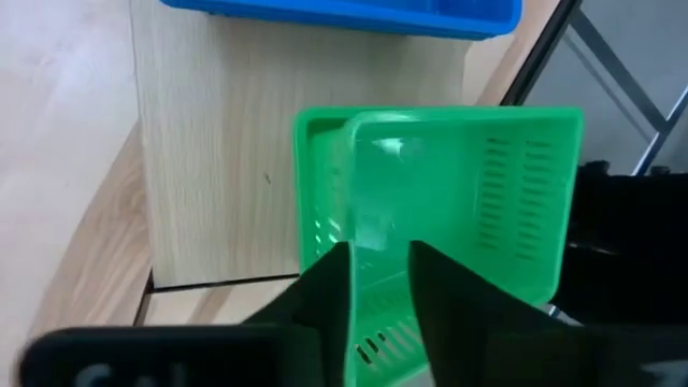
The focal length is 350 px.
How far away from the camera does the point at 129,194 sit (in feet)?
0.738

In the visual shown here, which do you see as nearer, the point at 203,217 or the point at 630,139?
the point at 203,217

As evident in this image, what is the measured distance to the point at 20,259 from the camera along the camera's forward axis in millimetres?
213

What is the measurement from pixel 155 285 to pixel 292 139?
0.387 feet

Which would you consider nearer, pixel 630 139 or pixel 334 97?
pixel 334 97

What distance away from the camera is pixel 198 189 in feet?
0.653

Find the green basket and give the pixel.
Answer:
[452, 182]

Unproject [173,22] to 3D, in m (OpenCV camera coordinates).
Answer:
(-0.089, -0.090, 0.176)

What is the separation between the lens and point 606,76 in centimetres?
139.6

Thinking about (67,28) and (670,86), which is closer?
(67,28)

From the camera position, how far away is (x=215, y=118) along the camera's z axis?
19.4 cm

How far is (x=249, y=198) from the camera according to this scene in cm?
21.0

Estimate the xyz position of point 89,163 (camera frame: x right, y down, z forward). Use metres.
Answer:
(-0.160, -0.021, 0.214)

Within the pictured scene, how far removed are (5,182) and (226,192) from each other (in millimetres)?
130

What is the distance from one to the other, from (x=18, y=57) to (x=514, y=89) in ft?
1.154

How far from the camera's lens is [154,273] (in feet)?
0.661

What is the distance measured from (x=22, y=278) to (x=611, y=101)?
1.845 m

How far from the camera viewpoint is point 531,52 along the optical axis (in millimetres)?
305
